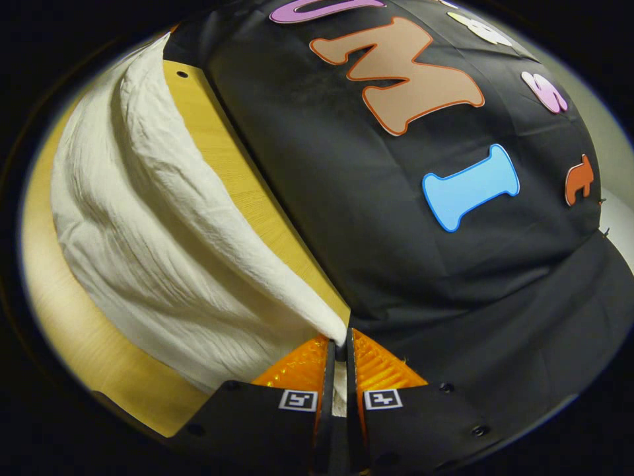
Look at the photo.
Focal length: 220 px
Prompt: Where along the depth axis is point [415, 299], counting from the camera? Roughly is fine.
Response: About 57 cm

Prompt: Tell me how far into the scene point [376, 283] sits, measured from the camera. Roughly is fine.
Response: About 56 cm

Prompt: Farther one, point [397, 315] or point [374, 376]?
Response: Point [397, 315]

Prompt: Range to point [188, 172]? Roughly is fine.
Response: About 10 cm

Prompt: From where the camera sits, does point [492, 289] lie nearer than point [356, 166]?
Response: No

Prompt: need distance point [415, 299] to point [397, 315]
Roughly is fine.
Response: About 9 cm

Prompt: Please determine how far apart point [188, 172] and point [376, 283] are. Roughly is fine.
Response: About 55 cm

